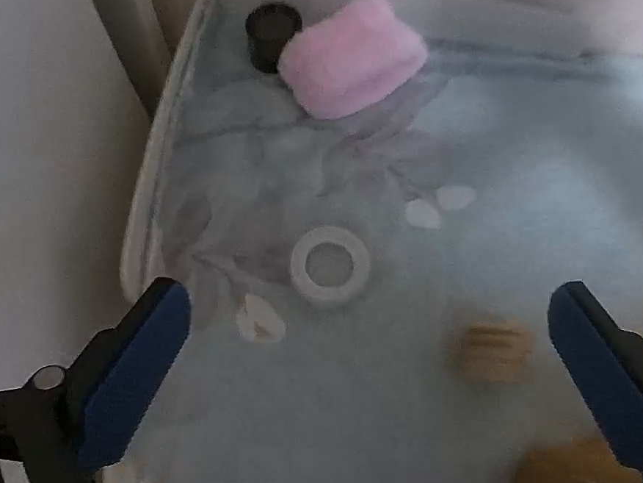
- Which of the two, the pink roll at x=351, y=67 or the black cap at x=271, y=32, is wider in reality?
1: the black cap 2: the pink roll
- 2
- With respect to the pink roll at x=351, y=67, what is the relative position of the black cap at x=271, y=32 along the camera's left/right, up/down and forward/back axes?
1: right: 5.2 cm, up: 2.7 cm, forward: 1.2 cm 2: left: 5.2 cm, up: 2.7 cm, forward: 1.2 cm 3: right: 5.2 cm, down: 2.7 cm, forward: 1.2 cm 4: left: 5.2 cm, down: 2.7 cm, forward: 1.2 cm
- 2
